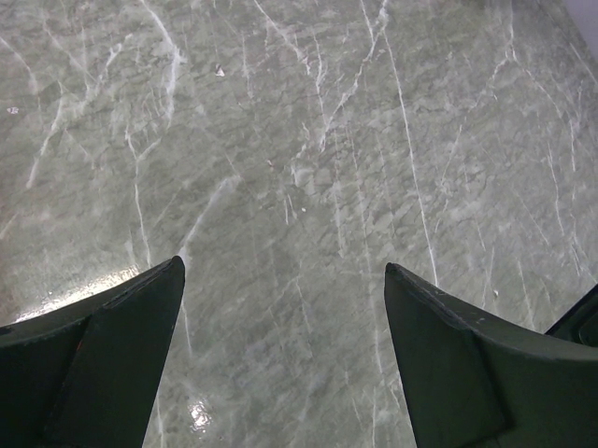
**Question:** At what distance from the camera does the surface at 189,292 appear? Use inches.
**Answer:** 12.1

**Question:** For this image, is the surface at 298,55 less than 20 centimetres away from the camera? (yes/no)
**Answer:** no

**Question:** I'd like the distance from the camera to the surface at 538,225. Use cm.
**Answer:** 46.0

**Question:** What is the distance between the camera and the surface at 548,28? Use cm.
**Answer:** 56.2

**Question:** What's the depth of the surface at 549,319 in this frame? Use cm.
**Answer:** 43.3

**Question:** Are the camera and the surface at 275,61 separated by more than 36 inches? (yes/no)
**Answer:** no

